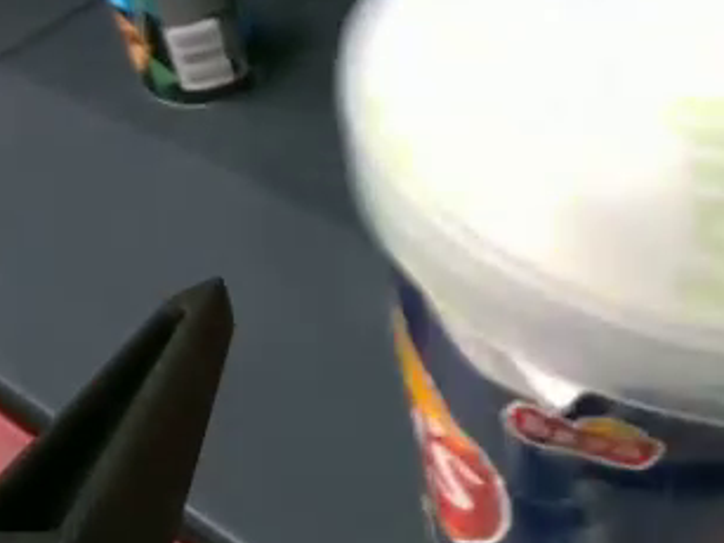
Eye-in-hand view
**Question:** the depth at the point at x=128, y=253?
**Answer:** 36.2 centimeters

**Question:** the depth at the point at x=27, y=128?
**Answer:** 43.4 centimeters

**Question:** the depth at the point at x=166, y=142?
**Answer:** 41.5 centimeters

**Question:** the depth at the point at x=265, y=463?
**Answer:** 28.0 centimeters

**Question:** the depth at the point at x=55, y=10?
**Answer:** 51.4 centimeters

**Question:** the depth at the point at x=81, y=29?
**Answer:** 49.7 centimeters

